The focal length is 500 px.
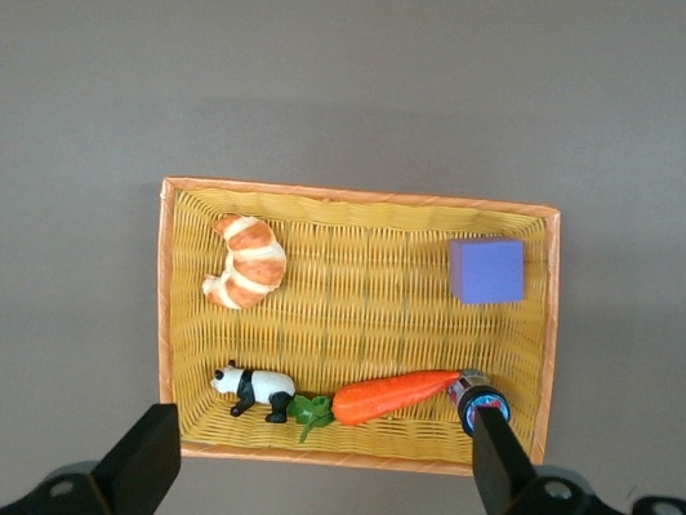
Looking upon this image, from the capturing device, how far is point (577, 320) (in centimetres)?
56.2

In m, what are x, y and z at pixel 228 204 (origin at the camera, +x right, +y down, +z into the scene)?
(-0.119, -0.055, 0.524)

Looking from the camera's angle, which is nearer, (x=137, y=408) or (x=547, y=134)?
(x=547, y=134)

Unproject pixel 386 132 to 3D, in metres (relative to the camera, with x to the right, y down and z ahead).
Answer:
(0.047, -0.137, 0.543)

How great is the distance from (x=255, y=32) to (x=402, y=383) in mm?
411

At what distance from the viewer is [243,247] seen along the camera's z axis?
50.8 cm

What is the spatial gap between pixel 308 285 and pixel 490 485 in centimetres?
43.5

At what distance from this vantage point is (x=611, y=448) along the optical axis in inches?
22.73

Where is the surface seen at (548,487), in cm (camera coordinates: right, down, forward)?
(4.4, 4.9, 10.5)

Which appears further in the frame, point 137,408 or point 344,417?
point 137,408

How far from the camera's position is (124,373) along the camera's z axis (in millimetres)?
578

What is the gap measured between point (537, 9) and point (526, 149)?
0.489ft

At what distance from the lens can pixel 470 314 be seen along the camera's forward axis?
0.554m

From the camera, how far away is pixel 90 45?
53.9 cm

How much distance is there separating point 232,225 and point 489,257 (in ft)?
0.855

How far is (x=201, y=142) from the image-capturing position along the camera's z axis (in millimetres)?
548

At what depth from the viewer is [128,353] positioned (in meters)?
0.576

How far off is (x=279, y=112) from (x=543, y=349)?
0.371m

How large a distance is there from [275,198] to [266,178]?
0.191 ft

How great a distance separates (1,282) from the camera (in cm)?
57.0
